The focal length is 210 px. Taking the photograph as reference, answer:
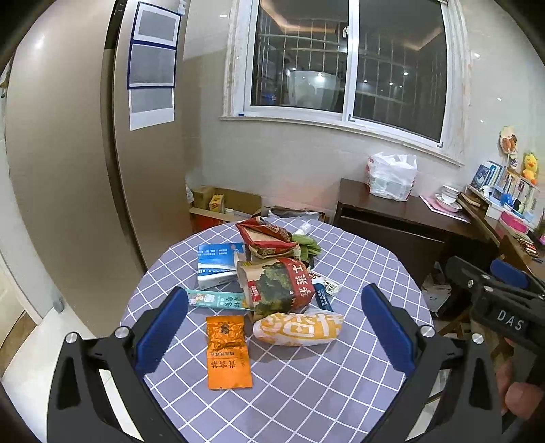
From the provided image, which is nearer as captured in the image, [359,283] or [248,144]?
[359,283]

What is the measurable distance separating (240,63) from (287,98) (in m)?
0.419

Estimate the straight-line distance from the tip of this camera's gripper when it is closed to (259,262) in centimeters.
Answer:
21.2

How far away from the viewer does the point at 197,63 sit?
110.1cm

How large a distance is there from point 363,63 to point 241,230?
129.6 centimetres

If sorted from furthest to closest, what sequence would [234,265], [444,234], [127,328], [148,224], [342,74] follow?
1. [342,74]
2. [148,224]
3. [444,234]
4. [234,265]
5. [127,328]

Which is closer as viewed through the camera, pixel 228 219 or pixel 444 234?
pixel 444 234

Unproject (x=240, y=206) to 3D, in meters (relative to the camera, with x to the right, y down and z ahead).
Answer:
(-0.249, -0.158, 1.547)

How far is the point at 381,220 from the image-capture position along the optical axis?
855mm

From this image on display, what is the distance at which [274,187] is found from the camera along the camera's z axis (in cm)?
141.3

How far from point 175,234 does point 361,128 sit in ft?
4.139

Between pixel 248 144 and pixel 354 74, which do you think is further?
pixel 248 144

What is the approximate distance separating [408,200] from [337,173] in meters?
0.469

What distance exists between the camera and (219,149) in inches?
55.15

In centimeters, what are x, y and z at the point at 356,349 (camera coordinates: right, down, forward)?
(12.6, 18.4, 26.2)

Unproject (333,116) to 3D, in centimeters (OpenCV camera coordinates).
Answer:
(37.8, -70.6, 116.0)

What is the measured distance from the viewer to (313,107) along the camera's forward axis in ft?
3.933

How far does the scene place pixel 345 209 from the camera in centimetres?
89.3

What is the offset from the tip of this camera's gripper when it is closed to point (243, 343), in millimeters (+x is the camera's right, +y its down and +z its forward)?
(-43, 126, 126)

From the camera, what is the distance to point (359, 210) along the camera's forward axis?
0.858 metres

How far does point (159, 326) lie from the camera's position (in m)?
0.073

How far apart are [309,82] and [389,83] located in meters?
0.523

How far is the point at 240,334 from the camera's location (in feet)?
0.864

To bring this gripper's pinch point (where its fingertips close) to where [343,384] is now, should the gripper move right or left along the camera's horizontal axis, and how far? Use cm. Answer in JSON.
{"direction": "right", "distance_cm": 9.5}

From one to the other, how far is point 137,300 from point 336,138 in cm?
121.7

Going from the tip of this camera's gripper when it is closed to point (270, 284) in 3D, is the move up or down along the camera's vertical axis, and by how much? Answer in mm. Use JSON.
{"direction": "down", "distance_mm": 47}

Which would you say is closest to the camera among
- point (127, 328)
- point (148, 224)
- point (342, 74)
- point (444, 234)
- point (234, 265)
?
point (127, 328)
